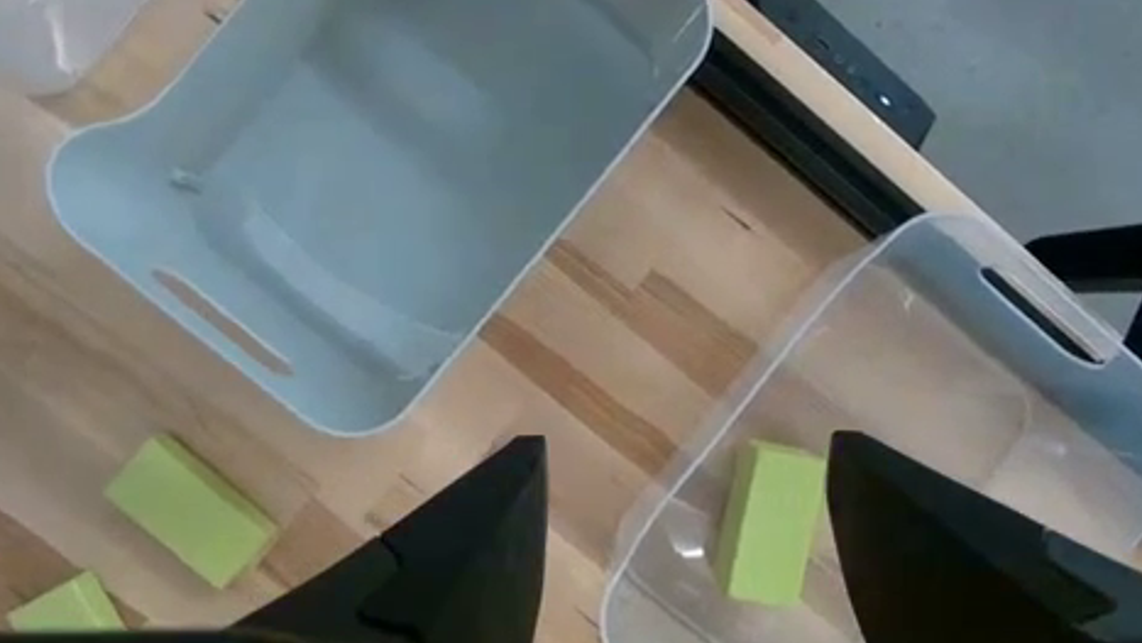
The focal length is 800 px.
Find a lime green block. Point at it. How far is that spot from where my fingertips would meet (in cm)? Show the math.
Where the fingertips would meet: at (702, 464), depth: about 10.9 cm
Lime green block: at (172, 495), depth: about 32.2 cm
Ahead = object depth - fingertip depth = 32.2 - 10.9 = 21.3 cm
Right of the fingertips: about -19.6 cm
Down from the fingertips: about 4.9 cm
Straight-line distance = sqrt(ahead^2 + right^2 + down^2) = sqrt(21.3^2 + (-19.6)^2 + 4.9^2) = 29.4 cm
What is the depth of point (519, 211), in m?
0.34
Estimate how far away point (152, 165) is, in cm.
29.9
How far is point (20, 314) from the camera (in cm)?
33.0
